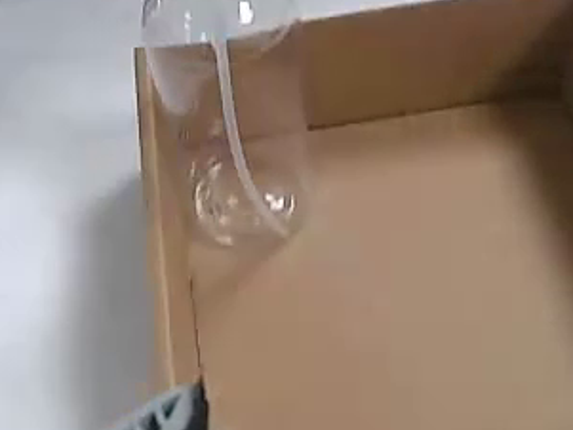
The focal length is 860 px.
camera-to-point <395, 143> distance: 333 millimetres
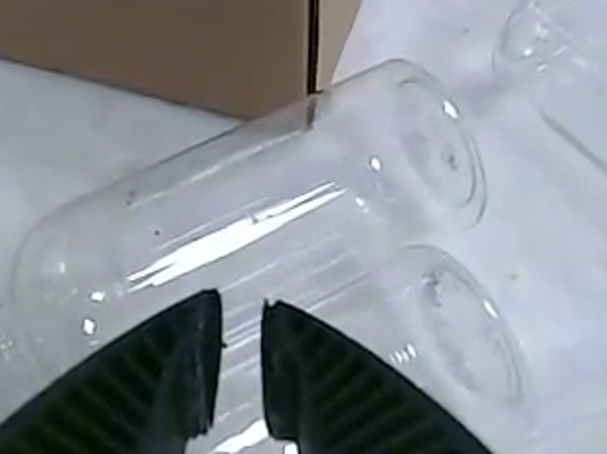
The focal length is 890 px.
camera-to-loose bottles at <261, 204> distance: 219 millimetres
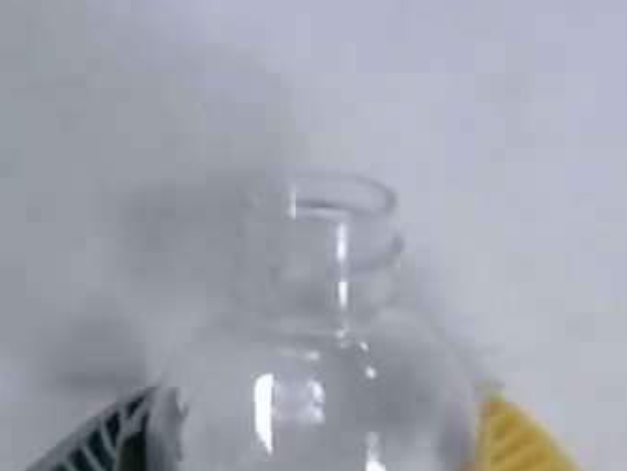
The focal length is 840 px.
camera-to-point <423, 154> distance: 129 millimetres
